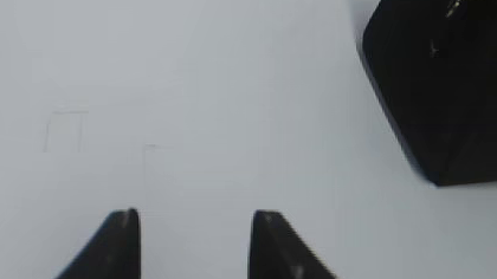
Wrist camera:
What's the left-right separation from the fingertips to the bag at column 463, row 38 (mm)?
right 171
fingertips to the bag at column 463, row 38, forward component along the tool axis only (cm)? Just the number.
26.0
